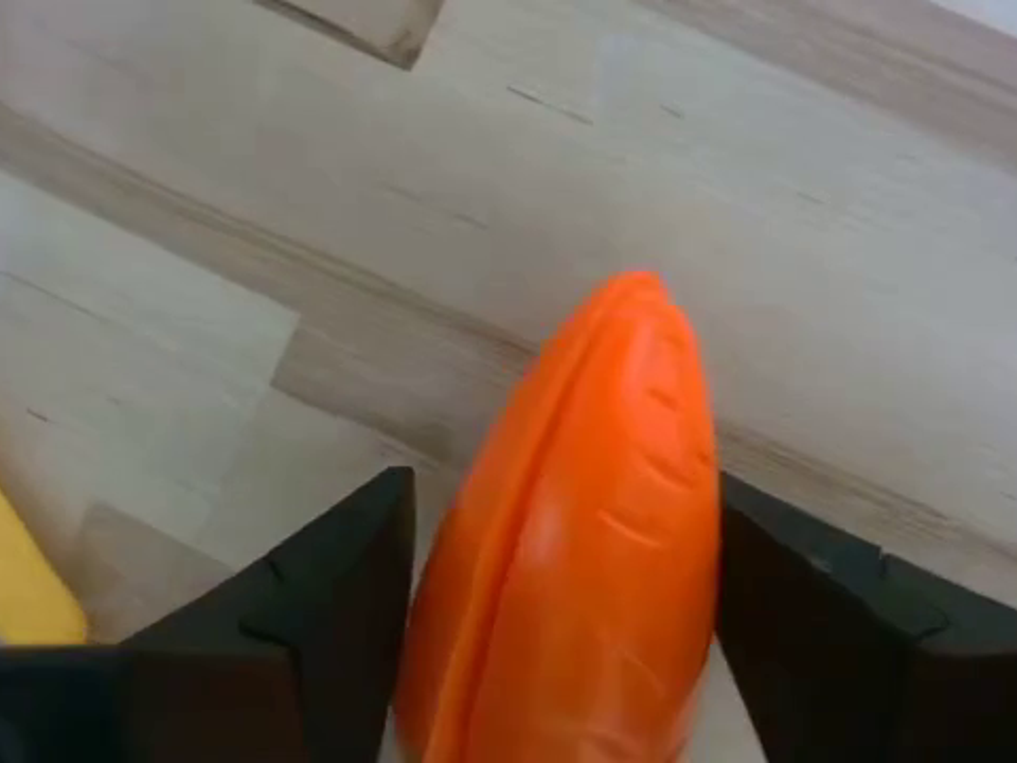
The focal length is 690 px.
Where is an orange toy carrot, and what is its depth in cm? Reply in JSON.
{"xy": [560, 626], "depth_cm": 8.0}
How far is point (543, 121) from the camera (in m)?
0.12
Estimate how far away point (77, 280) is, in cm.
12.1
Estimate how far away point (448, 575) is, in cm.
8.8
